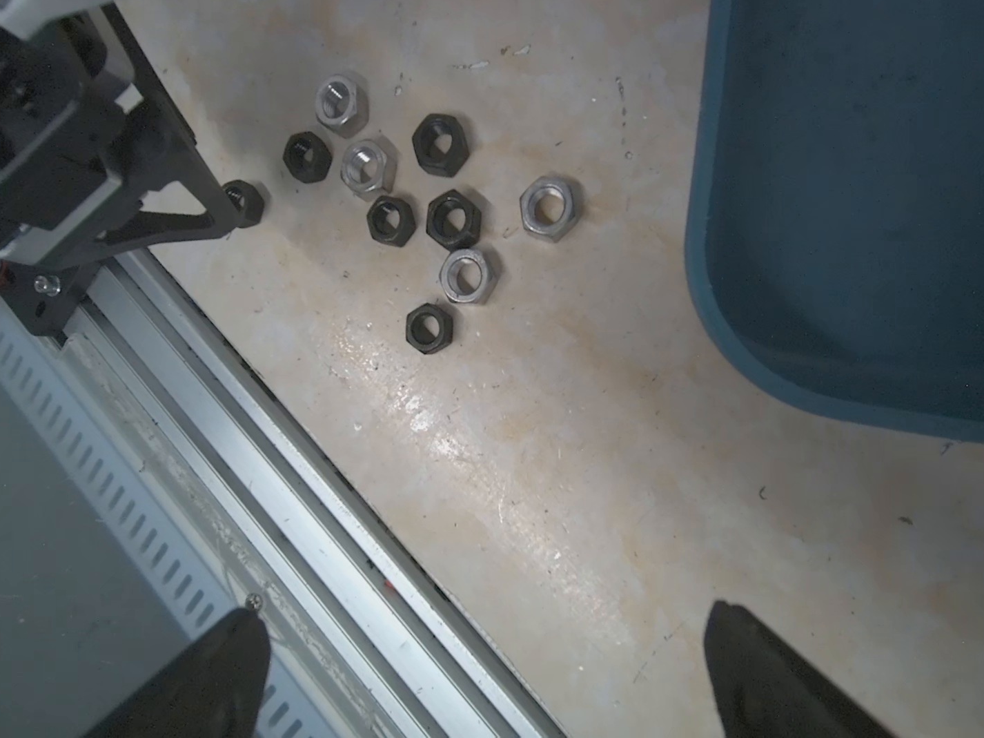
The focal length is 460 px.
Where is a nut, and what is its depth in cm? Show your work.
Position in the image: (439, 143)
Opposite edges: (414, 151), (466, 140)
Size in pixels = √((466 − 414)² + (151 − 140)²) = 53 px
True size ≈ 2.6 cm
Depth = focal length × true size ÷ size in pixels = 460 × 2.6 ÷ 53 = 22.6 cm
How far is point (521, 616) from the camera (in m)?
0.23
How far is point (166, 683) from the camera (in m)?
0.07
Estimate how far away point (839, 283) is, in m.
0.18
